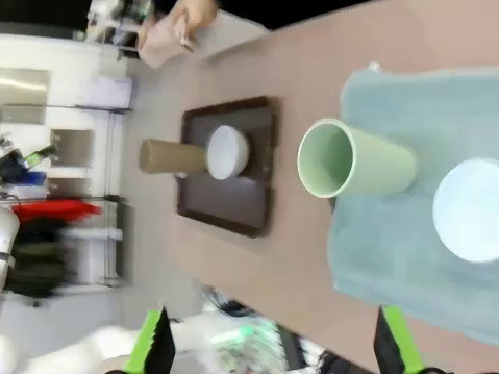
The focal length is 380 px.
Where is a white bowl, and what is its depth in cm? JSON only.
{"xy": [227, 152], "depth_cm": 76.8}
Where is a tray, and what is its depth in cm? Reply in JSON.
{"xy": [234, 204], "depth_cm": 84.1}
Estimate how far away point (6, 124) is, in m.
3.112
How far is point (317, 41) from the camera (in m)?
0.637
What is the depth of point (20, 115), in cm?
319.4
